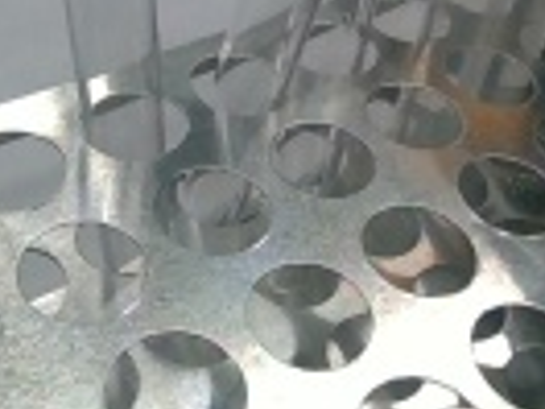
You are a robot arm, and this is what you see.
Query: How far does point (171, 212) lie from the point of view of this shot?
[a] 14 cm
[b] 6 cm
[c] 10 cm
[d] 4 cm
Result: [a]
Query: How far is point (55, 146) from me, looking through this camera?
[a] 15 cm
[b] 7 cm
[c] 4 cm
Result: [a]
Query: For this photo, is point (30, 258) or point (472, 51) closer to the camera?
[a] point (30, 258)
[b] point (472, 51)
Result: [a]
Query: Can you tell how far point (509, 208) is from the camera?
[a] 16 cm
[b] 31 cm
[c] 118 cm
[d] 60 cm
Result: [a]
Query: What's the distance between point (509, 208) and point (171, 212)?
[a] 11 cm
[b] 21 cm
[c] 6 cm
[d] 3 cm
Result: [c]
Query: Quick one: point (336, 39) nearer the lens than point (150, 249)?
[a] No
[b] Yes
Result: [a]
